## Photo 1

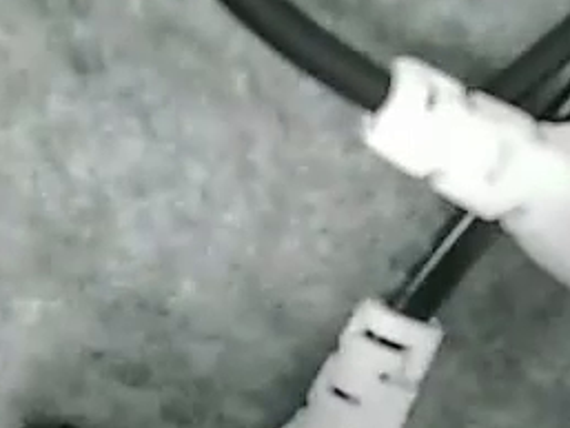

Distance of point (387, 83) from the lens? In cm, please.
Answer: 9.0 cm
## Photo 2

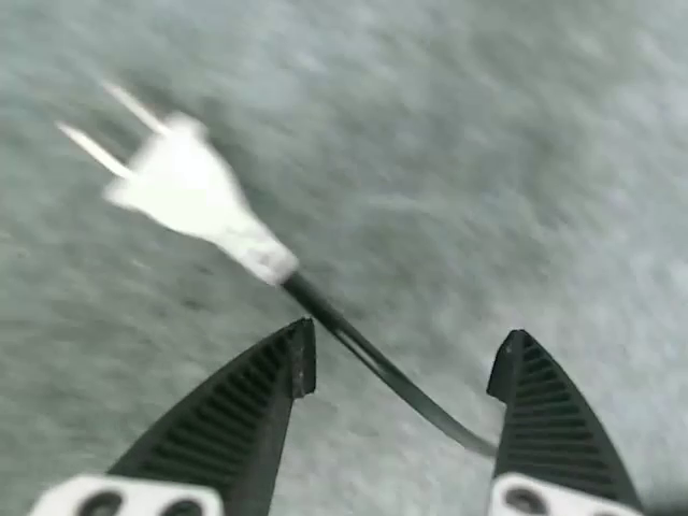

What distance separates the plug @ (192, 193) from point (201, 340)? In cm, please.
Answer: 4.1 cm
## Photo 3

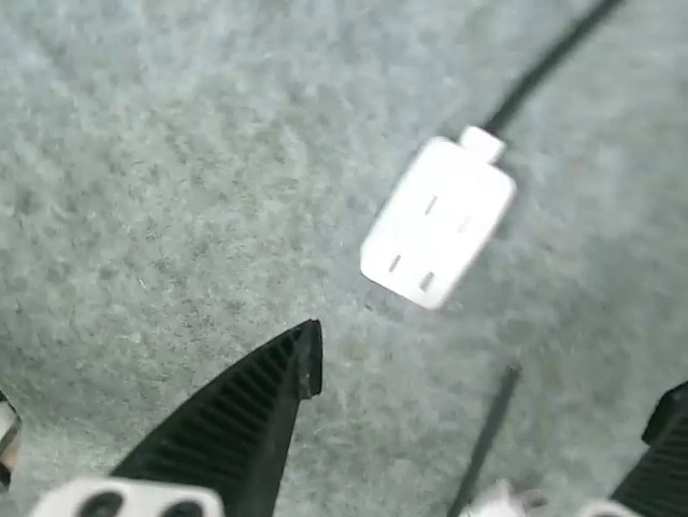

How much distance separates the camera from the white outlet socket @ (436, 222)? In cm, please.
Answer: 15.0 cm
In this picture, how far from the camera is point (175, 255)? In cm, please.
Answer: 18.9 cm
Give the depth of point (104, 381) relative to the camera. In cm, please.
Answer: 22.3 cm
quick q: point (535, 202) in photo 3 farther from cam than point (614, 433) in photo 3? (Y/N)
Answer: N
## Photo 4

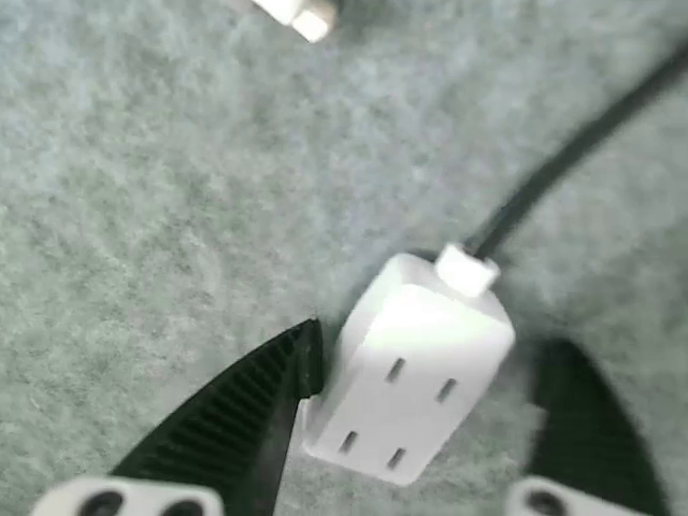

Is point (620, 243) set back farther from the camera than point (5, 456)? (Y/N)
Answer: N
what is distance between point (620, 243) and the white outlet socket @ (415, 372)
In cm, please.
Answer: 5.0 cm
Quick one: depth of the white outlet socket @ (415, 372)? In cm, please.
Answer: 9.6 cm
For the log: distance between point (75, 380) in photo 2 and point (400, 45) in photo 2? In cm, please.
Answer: 12.2 cm
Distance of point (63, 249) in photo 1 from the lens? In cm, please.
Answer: 10.3 cm
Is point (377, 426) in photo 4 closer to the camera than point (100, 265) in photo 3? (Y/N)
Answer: Y
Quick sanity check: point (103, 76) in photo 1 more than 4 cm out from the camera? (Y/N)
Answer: Y
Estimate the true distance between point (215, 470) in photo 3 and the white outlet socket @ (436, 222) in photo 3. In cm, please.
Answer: 9.6 cm
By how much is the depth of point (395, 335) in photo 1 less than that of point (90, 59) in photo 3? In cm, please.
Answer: 5.2 cm
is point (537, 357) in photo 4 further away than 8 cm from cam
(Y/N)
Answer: Y
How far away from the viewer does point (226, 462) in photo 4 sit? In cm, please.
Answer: 8.4 cm
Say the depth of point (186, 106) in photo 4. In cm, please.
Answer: 9.9 cm
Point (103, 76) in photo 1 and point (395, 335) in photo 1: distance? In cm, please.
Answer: 4.0 cm
